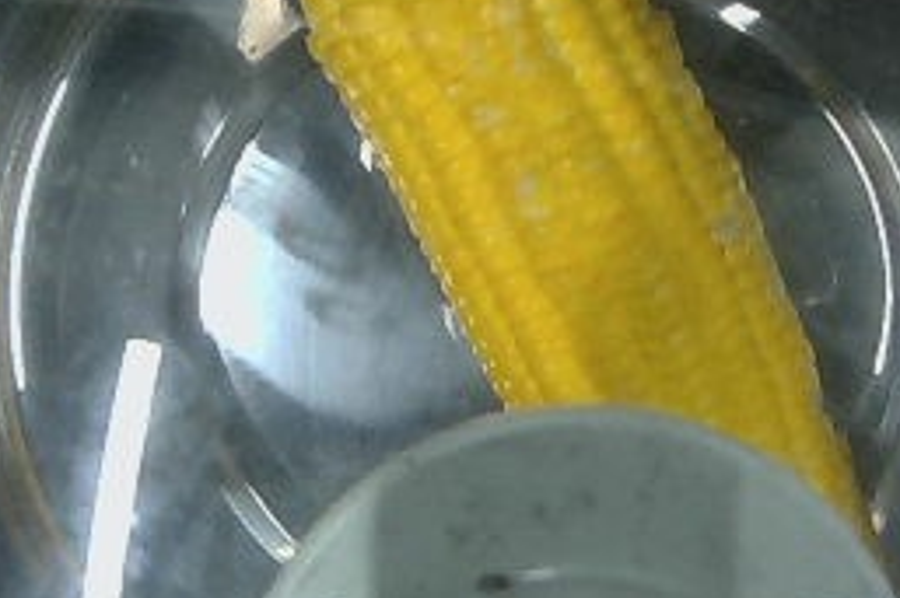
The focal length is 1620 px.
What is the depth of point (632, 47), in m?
0.235
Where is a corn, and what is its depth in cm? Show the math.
Location: (495, 43)
Edges: (434, 265), (718, 135)
Size in the image = sqrt((718 - 434)^2 + (265 - 135)^2) = 312 px
Real size: about 4.7 cm
Depth = focal length * real size / size in the image = 1620 * 4.7 / 312 = 24.4 cm
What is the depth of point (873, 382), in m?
0.292
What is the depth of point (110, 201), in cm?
28.6
